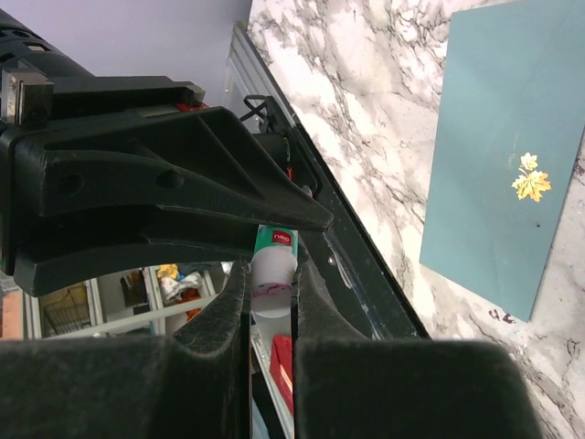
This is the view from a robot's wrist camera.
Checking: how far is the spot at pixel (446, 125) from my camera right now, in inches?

I'd estimate 11.9 inches.

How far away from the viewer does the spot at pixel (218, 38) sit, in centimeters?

I'd estimate 67.8 centimeters.

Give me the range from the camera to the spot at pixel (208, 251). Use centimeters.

Roughly 16.2 centimeters.

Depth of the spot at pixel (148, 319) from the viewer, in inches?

Its depth is about 78.4 inches.

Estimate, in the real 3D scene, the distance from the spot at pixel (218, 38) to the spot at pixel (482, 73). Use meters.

Straight line: 0.554 meters.

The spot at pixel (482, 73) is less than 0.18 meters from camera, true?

no

